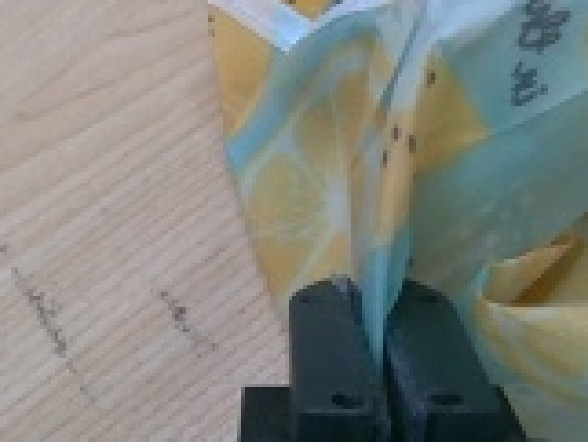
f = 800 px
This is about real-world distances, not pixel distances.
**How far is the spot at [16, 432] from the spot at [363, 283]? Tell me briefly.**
roughly 0.075 metres

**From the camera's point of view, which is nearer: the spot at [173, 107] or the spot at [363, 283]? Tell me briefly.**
The spot at [363, 283], I think.

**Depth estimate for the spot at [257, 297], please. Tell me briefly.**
The spot at [257, 297] sits about 0.136 metres away.

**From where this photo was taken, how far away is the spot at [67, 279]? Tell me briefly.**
0.149 metres or so.

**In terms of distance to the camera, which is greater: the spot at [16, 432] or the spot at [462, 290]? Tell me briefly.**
The spot at [16, 432] lies farther out.

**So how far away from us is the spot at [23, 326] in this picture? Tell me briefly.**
That's 0.147 metres.

